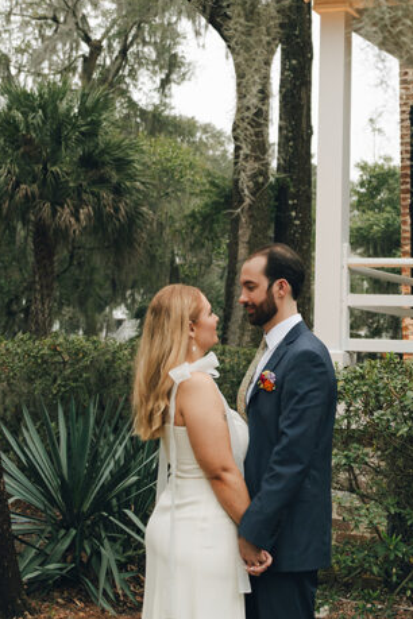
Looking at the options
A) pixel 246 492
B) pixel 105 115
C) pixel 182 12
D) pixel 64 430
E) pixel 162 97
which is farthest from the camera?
pixel 162 97

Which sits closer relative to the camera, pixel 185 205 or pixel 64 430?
pixel 64 430

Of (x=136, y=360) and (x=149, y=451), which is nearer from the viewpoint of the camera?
(x=136, y=360)

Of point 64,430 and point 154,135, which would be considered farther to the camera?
point 154,135

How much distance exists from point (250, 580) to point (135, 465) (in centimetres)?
406

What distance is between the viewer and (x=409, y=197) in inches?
418

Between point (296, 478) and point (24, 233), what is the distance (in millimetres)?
14591

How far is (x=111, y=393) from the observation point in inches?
455

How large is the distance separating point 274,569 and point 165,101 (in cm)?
2417

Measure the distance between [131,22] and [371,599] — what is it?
17.3 meters

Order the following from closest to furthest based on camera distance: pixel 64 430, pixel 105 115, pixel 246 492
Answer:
pixel 246 492 → pixel 64 430 → pixel 105 115

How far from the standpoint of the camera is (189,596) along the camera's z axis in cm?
382

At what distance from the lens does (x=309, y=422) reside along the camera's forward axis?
153 inches

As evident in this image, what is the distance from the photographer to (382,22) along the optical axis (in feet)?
16.1

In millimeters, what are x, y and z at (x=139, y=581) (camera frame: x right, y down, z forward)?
(-425, 1738, 7886)

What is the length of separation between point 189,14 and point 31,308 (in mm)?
5626

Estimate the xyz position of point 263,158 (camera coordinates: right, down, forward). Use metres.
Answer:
(0.31, -0.82, 6.59)

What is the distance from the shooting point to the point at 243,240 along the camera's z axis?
12483mm

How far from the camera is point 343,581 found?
18.7ft

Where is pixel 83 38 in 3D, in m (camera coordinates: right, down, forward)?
(-2.51, -5.52, 24.64)

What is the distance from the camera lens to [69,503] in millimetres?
7797

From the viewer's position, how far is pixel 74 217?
16613 millimetres

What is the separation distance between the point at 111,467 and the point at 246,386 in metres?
3.51
